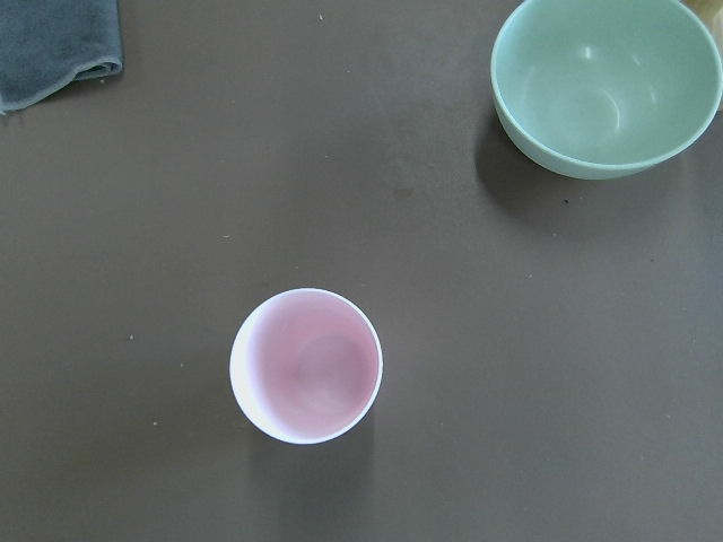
The range from the camera to the surface at x=315, y=507 is 320 mm.
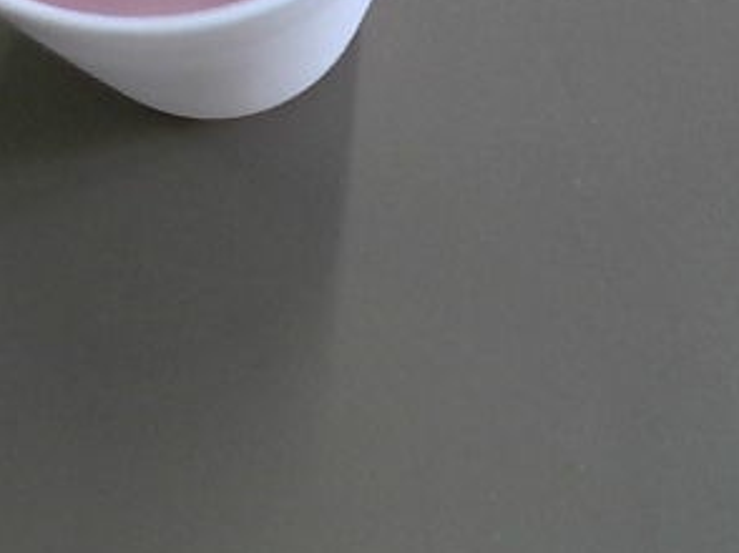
The range from the camera to the surface at x=393, y=348 is 212 mm.
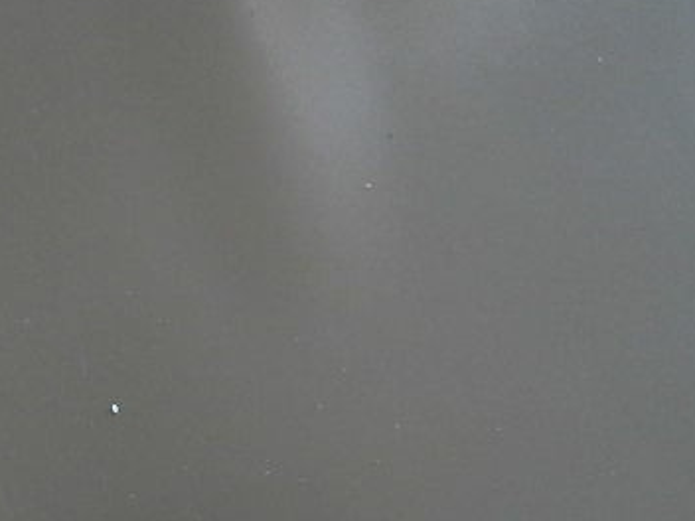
The range from the camera to the surface at x=577, y=354 is 384 mm.
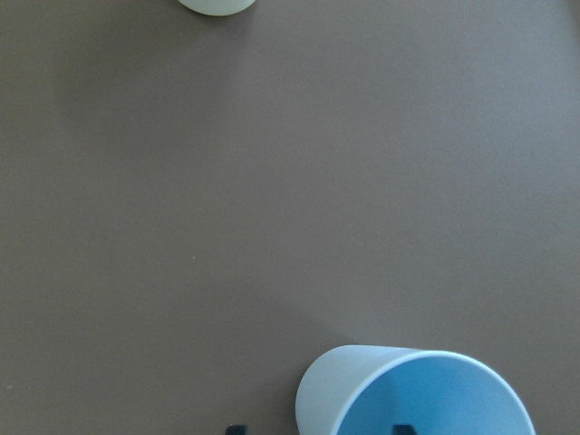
The range from the camera to the surface at x=537, y=39 is 263 mm.
